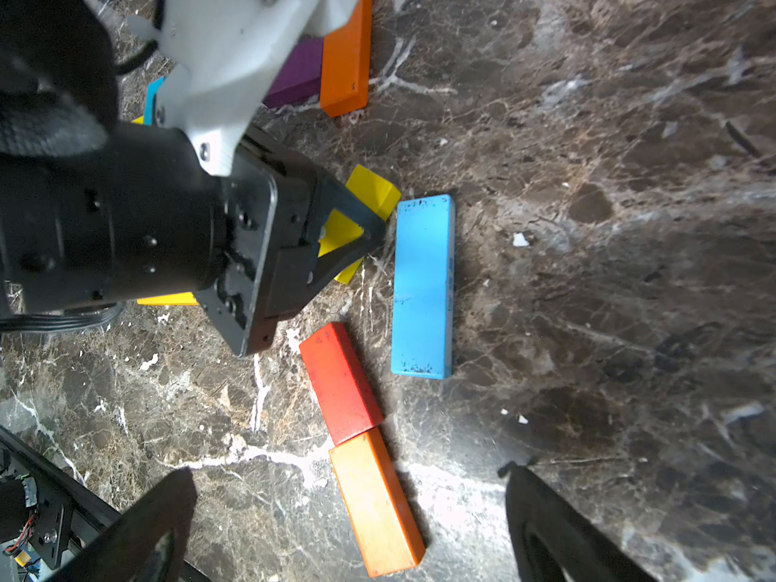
Distance from the fingertips to the red block located at column 349, row 407: 0.087m.
Looking through the camera, the cyan block located at column 423, row 283 is about 0.166m away.
The orange-yellow block located at column 391, row 544 is located 0.094m from the end effector's fingertips.
Compared with the jaws, the cyan block located at column 423, row 283 is off to the right.
Pointing the fingers straight at the yellow block located at column 368, row 186 calls for a shift of 0.013m right and 0.058m up.
